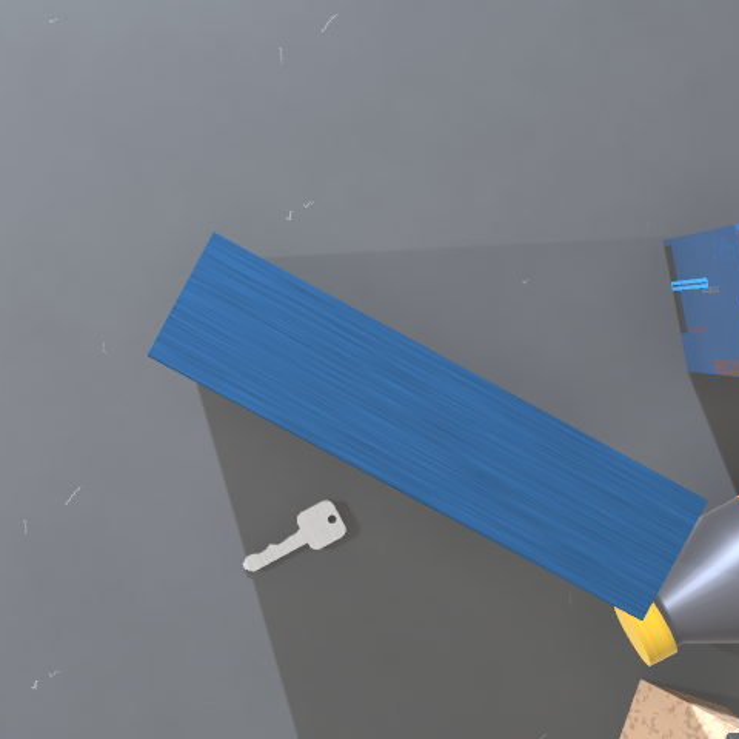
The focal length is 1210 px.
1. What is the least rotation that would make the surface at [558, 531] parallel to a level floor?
around 0 deg
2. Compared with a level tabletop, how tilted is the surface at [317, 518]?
around 0 deg
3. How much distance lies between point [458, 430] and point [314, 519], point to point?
around 16.8 centimeters
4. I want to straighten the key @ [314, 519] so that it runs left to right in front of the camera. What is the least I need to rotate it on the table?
around 28 deg
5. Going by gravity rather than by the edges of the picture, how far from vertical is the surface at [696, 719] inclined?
around 41 deg
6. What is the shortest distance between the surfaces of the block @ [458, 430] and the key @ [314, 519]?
around 3.0 centimeters
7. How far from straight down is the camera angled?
around 5 deg
